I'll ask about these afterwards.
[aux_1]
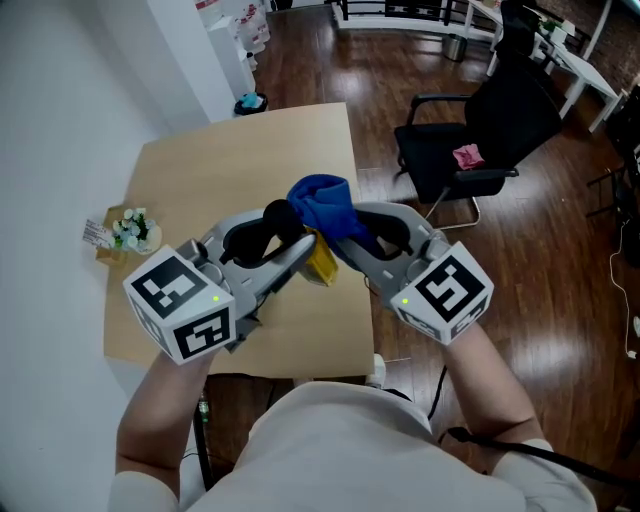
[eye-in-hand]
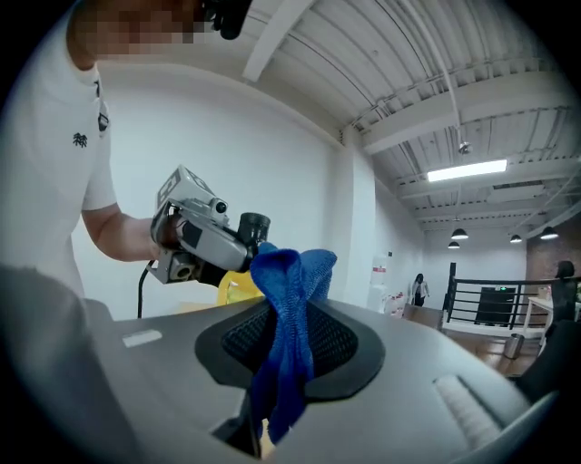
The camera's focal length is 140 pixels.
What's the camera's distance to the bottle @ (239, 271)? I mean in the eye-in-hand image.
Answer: 0.11 metres.
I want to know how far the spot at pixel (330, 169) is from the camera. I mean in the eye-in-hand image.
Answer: 1.54 metres.
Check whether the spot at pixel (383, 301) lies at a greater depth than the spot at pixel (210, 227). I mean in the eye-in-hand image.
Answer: Yes.
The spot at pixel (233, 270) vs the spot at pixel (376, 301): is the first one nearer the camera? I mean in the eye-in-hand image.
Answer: Yes.
